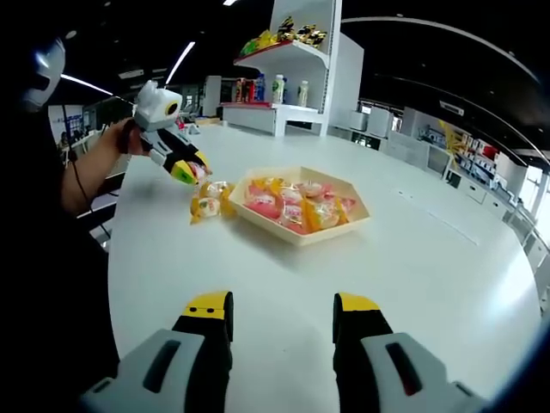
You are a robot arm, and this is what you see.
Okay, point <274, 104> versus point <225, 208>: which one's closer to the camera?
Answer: point <225, 208>
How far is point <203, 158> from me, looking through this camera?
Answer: about 29.8 cm
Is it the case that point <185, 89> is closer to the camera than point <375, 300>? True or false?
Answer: false
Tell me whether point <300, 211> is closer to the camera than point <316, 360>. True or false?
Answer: false
